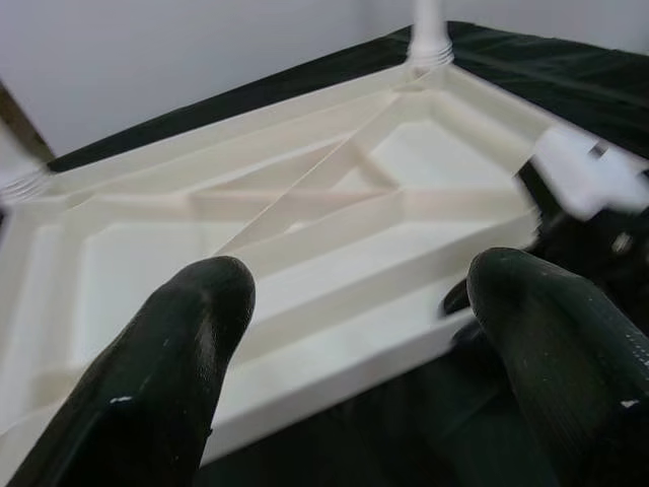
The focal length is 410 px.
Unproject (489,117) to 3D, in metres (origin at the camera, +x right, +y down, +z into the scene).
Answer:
(0.141, -0.111, 0.361)

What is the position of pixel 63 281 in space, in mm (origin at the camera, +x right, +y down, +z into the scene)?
(-189, 27, 293)

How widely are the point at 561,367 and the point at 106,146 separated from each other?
1.624ft

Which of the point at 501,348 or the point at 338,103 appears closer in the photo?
the point at 501,348

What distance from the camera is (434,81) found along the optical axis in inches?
16.24

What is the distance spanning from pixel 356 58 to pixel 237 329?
566 millimetres

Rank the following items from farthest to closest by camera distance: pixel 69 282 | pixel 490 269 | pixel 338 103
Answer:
pixel 338 103 > pixel 69 282 > pixel 490 269

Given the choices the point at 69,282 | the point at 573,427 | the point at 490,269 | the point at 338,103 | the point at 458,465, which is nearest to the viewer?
the point at 573,427

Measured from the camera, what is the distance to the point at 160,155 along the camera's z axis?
39.8 centimetres

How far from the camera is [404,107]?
40.7 centimetres

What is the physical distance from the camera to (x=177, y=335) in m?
0.065

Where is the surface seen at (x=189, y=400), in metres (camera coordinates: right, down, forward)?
(-0.023, 0.025, 0.067)

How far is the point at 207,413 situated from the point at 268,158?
1.098ft

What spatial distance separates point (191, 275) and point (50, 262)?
0.941ft

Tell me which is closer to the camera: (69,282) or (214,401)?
(214,401)

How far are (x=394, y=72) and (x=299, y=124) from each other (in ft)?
0.360

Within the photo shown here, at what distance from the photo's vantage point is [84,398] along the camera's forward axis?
5.7 centimetres

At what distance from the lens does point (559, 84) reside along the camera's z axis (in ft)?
1.426

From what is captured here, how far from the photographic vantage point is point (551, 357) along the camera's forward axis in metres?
0.070

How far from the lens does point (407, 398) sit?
0.216 metres

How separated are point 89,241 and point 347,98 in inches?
10.48

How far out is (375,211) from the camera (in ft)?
0.935

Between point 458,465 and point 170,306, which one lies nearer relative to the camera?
point 170,306
